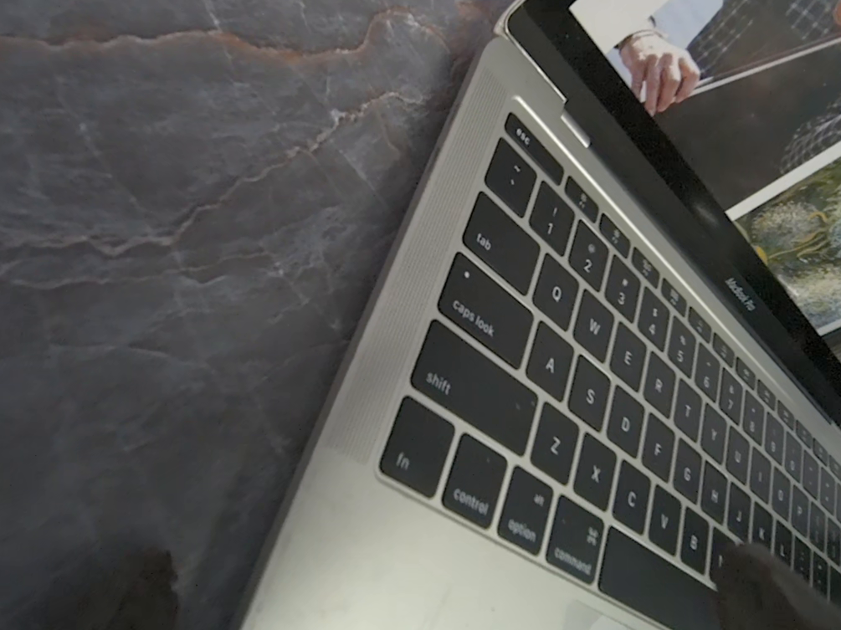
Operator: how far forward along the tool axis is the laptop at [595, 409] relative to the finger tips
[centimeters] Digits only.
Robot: 7.1
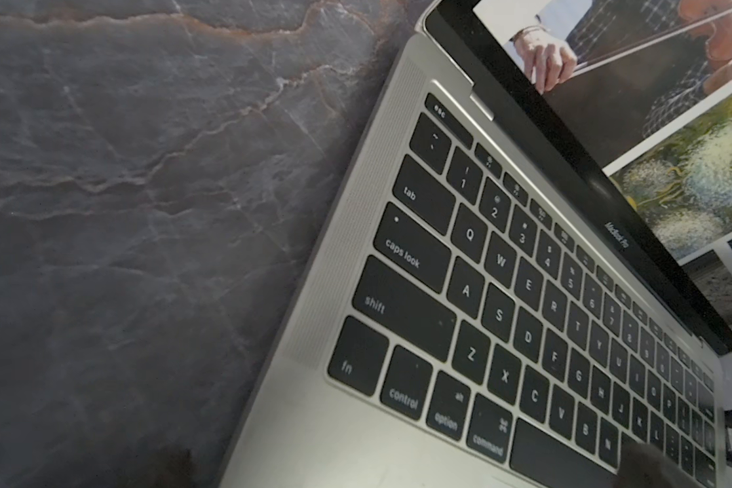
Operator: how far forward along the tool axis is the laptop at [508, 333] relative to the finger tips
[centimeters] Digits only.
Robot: 7.0
